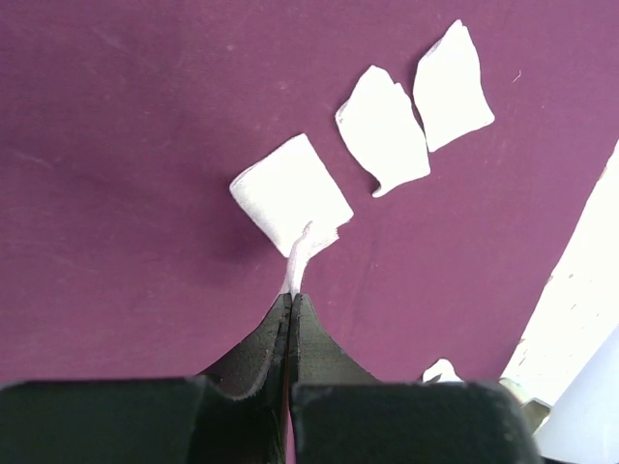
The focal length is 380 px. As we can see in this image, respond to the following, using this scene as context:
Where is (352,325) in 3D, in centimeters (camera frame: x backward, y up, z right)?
(-29.4, -7.0, 2.9)

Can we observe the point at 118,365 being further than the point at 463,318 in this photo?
No

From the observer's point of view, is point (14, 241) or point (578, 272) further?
point (578, 272)

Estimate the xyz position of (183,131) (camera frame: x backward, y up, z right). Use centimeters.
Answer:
(-16.6, 4.6, -5.9)

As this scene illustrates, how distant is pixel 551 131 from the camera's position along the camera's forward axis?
0.308 metres

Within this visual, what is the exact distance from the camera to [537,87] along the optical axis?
27.2cm

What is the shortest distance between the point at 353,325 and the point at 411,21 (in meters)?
0.208

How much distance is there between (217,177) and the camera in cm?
18.4

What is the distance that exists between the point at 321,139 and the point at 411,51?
7.0cm

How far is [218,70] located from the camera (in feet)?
0.528

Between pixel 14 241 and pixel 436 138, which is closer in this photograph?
pixel 14 241

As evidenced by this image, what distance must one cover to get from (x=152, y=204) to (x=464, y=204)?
0.227 m

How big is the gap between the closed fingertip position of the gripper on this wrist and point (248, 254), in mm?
74

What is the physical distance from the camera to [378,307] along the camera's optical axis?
11.81 inches

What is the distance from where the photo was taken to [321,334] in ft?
0.327

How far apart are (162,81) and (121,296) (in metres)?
0.105

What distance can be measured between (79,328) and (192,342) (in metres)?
0.061

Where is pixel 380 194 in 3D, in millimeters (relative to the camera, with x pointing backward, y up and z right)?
(-237, 25, 41)

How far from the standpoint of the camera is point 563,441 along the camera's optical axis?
0.762 meters

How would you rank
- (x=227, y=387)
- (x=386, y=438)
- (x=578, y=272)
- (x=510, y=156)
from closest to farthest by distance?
(x=386, y=438)
(x=227, y=387)
(x=510, y=156)
(x=578, y=272)

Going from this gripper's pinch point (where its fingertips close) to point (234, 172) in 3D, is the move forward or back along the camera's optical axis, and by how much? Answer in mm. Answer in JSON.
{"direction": "forward", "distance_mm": 39}

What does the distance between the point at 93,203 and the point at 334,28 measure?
136 mm

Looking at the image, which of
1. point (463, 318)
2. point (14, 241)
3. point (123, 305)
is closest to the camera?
point (14, 241)

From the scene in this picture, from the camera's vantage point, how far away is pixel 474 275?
35.2 centimetres

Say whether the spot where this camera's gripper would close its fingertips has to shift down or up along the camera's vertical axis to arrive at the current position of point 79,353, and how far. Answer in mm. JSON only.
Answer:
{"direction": "down", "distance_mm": 36}

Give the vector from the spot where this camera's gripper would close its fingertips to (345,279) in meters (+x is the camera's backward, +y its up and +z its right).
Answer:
(-0.117, -0.007, 0.029)

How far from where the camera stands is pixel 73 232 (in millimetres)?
163
